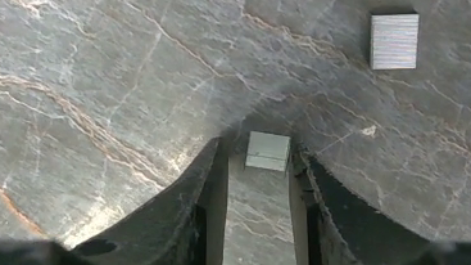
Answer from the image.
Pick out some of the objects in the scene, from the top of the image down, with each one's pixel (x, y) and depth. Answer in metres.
silver metal block: [393, 37], 0.134 m
silver metal block: [266, 151], 0.153 m

